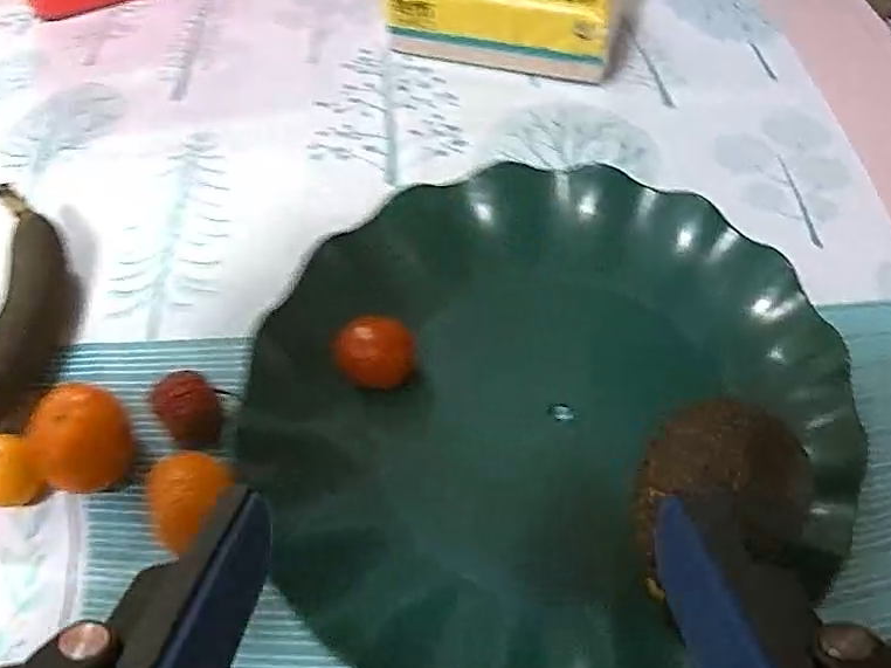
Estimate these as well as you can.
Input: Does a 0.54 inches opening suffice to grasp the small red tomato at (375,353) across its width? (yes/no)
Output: no
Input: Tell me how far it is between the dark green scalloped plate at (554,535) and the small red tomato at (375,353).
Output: 9.5 centimetres
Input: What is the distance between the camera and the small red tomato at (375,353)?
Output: 27.0 centimetres
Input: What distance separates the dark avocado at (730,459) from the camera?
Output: 20.4 centimetres
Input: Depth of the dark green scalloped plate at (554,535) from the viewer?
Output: 24.6 centimetres
